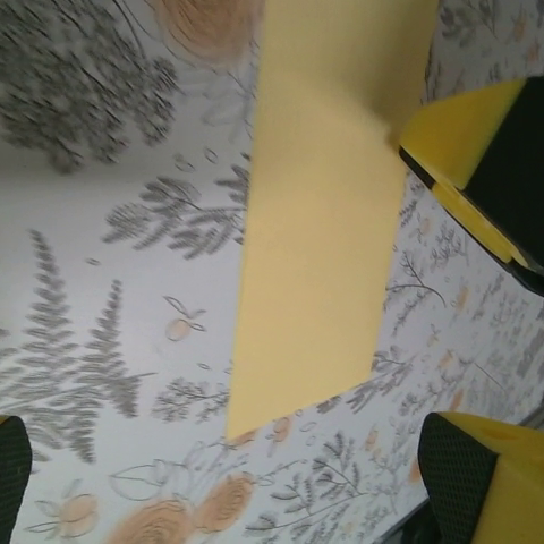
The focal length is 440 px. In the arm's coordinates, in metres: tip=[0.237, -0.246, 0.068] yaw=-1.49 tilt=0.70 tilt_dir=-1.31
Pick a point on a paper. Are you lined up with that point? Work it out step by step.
Paper: pixel (342, 61)
Going straight down, the gripper lands at: (106, 342)
Error right in the image: about 0.102 m
Error up in the image: about 0.083 m
Image right, in the arm's axes = (cos(yaw), sin(yaw)) = (cos(-1.49), sin(-1.49)) = (0.081, -0.997)
Image up, in the arm's axes = (-sin(yaw), cos(yaw)) = (0.997, 0.081)
Move = error right * image right + error up * image up = 0.102 * (0.081, -0.997) + 0.083 * (0.997, 0.081) = (0.091, -0.095) m
Target = tip + move = (0.237, -0.246) + (0.091, -0.095) = (0.328, -0.341) m
Distance to move = sqrt(0.091^2 + (-0.095)^2) = 0.132 m
Lined up (within 0.02 m)? 0.132 >= 0.02, so no
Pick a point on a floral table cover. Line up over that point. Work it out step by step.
Floral table cover: pixel (48, 150)
Going straight down, the gripper lands at: (106, 342)
Error right in the image: about -0.010 m
Error up in the image: about 0.057 m
Image right, in the arm's axes = (cos(yaw), sin(yaw)) = (cos(-1.49), sin(-1.49)) = (0.081, -0.997)
Image up, in the arm's axes = (-sin(yaw), cos(yaw)) = (0.997, 0.081)
Move = error right * image right + error up * image up = -0.010 * (0.081, -0.997) + 0.057 * (0.997, 0.081) = (0.056, 0.015) m
Target = tip + move = (0.237, -0.246) + (0.056, 0.015) = (0.293, -0.231) m
Distance to move = sqrt(0.056^2 + 0.015^2) = 0.058 m
Lined up before the move (within 0.02 m)? 0.058 >= 0.02, so no
